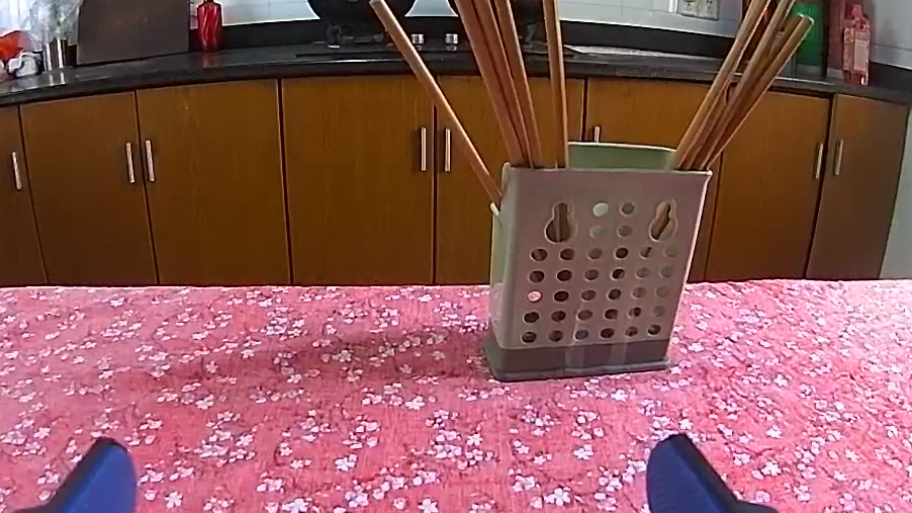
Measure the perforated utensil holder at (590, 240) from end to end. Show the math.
Physical span ≈ 14.9 cm
Opposite edges: (589, 373), (605, 144)
Span in pixels = √((605 - 589)² + (373 - 144)²) = 230 px
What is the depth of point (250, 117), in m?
1.424
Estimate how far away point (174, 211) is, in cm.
151.6
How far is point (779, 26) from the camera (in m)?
0.279
